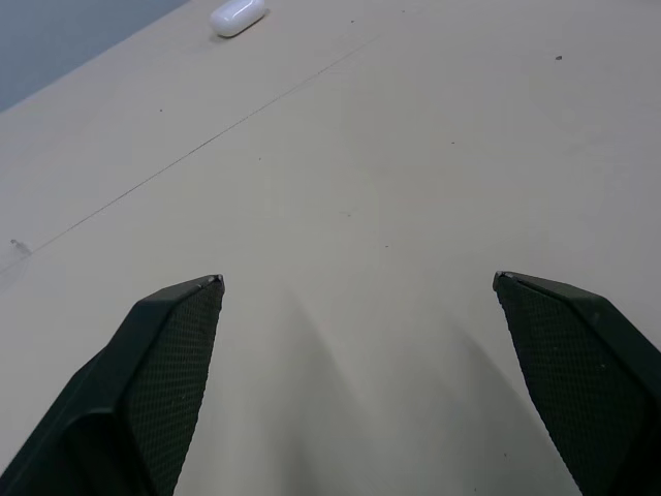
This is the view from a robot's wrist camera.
Operator: What's the camera depth reading for point column 237, row 64? Tell me briefly.
Robot: The camera is 34.5 centimetres from point column 237, row 64.
Operator: How far off is point column 325, row 88 from whoever took this picture? Tell me briefly.
Robot: Approximately 25.7 centimetres.
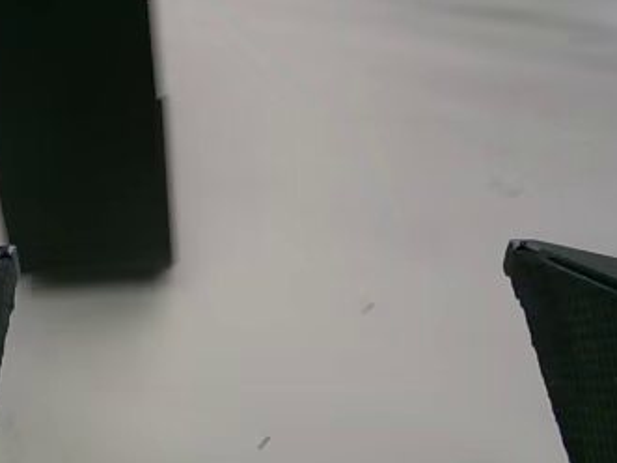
Operator: What's the camera depth reading for point column 112, row 303? Tell me briefly.
Robot: The camera is 23.7 centimetres from point column 112, row 303.
Operator: How far off is point column 543, row 224 from whoever took this picture? Tell me briefly.
Robot: Approximately 28.1 centimetres.
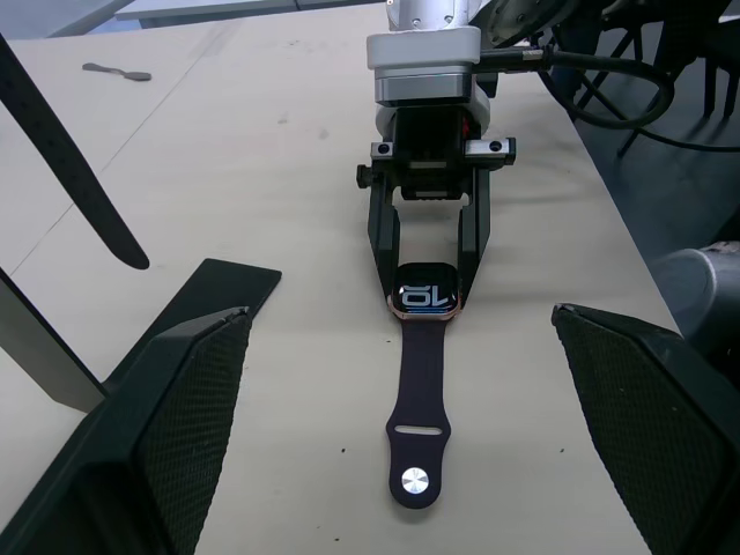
Operator: What's the camera depth reading for point column 437, row 89? Tell me briefly.
Robot: The camera is 19.4 centimetres from point column 437, row 89.
Operator: How far off is point column 560, row 163 from whoever took this picture? Tell me briefly.
Robot: Approximately 33.2 centimetres.
